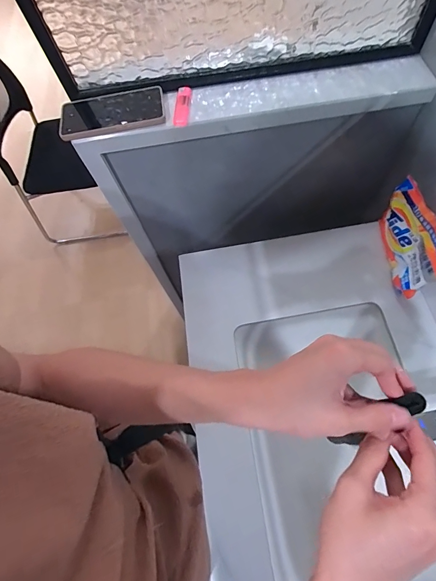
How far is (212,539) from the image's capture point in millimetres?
622

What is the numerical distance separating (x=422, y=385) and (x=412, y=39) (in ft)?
1.997

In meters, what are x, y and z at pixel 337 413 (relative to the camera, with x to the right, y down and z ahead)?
(0.101, 0.098, 0.302)

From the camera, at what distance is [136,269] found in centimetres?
145.3

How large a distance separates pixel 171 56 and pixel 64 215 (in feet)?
4.169

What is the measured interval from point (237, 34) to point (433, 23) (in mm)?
328

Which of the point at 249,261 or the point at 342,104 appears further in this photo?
the point at 249,261

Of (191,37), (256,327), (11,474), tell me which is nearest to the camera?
(11,474)

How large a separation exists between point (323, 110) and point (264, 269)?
34.1 cm

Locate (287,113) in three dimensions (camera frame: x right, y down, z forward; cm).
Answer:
(11.4, -29.0, 51.2)

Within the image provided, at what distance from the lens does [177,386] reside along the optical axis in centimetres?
34.2

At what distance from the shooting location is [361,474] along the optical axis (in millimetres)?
290

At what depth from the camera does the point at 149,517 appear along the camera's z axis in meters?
0.396

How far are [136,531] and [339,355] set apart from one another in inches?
10.41

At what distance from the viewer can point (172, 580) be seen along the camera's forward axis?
0.440 metres

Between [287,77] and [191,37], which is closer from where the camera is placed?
[191,37]

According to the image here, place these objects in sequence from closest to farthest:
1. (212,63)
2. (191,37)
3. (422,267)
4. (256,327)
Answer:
(191,37) → (212,63) → (422,267) → (256,327)

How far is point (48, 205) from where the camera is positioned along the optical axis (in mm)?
1540

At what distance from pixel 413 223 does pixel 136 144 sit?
511mm

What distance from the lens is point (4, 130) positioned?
4.494 ft

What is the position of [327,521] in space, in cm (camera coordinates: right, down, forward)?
(8.5, 17.1, 29.0)

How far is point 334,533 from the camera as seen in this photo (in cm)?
28.3

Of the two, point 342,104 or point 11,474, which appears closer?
point 11,474
